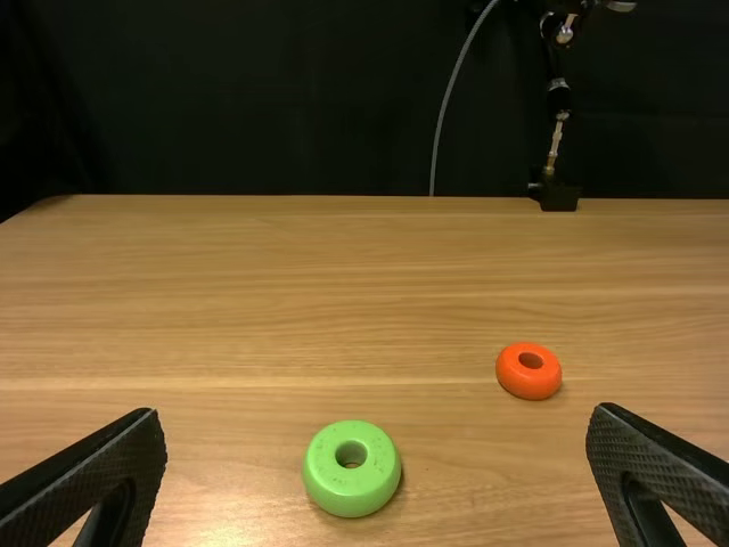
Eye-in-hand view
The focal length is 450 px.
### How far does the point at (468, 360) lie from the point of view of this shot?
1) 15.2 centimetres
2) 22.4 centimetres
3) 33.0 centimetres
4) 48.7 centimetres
3

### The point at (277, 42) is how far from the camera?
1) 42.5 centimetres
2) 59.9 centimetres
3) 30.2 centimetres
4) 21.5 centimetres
2

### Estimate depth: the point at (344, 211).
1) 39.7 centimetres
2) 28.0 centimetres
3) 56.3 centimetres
3

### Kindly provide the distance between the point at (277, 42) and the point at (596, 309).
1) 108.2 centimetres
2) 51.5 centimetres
2

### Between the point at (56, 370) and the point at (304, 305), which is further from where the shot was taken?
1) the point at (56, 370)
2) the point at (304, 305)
2

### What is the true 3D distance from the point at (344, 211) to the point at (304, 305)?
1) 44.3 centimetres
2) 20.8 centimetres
2

